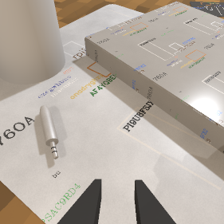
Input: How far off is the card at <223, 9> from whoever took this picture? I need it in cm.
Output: 32.8 cm.
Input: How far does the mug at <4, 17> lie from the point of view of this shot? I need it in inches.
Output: 6.4 in.
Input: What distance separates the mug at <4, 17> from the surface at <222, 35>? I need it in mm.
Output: 209 mm.
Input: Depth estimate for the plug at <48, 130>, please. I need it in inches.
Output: 6.2 in.
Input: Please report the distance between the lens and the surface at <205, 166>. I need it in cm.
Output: 14.5 cm.
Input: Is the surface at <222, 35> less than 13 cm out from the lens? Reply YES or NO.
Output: NO.
